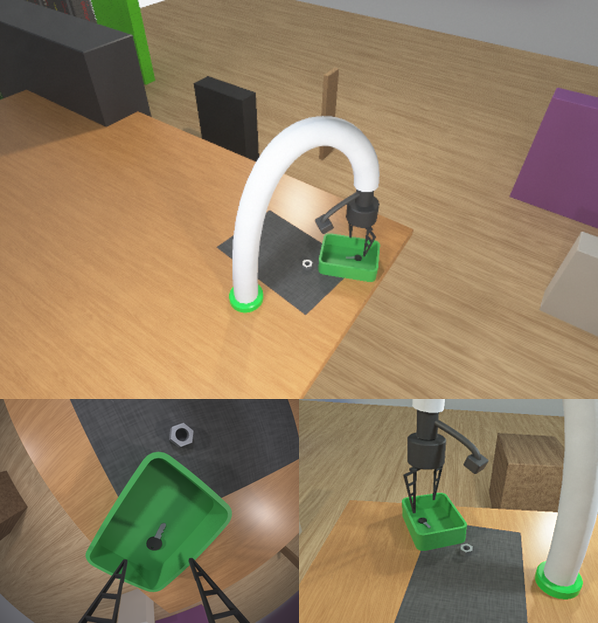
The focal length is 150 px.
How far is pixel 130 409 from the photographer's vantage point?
0.15 meters

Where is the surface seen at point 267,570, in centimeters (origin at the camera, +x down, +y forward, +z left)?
(83.1, 144.8, -165.3)

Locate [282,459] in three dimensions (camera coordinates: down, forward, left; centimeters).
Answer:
(-9.0, 16.7, -23.2)

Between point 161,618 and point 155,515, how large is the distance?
6.986ft

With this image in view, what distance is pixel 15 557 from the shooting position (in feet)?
4.21

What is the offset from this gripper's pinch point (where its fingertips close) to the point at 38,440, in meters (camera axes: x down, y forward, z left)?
(-0.162, -0.011, 0.173)

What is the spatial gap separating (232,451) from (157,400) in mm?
119

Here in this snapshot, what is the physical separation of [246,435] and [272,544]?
0.763ft

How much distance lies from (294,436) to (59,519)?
1.43 m

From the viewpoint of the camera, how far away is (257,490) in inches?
7.44

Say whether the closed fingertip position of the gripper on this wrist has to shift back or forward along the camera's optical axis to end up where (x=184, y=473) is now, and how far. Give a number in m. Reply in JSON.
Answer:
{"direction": "back", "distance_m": 0.028}

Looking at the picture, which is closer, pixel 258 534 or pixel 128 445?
pixel 128 445

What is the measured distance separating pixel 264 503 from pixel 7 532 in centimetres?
193.0

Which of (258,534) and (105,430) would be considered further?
(258,534)

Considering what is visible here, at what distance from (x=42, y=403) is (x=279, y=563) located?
8.501 ft

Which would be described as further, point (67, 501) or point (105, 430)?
point (67, 501)

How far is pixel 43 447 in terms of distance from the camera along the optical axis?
0.16 m

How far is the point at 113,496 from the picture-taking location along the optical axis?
18.9cm

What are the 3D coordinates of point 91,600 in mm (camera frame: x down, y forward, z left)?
(1135, 1511, 744)

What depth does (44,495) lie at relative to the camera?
3.316 feet

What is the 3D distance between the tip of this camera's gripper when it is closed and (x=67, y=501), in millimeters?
152

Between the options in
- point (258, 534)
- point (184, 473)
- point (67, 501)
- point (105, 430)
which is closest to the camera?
point (184, 473)

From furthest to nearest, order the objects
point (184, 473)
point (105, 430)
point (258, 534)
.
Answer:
point (258, 534) > point (105, 430) > point (184, 473)

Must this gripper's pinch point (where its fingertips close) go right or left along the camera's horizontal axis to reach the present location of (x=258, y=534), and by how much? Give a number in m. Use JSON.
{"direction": "right", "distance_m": 0.195}

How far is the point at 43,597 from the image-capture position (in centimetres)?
158.2

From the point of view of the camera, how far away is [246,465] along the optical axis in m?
0.17

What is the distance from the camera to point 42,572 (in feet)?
4.44
